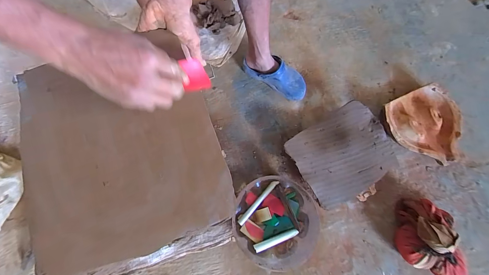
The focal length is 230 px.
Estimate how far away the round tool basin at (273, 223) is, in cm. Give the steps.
Edge pixels: (276, 175), (276, 271)
Real size ≈ 29.5 cm
Size in the image = 271 - 175 = 96 px
Distance from the camera = focal length * real size / size in the image = 230 * 29.5 / 96 = 70.7 cm
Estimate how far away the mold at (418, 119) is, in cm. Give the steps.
Edge pixels: (436, 84), (436, 160)
Real size ≈ 27.3 cm
Size in the image = 160 - 84 = 76 px
Distance from the camera = focal length * real size / size in the image = 230 * 27.3 / 76 = 82.6 cm
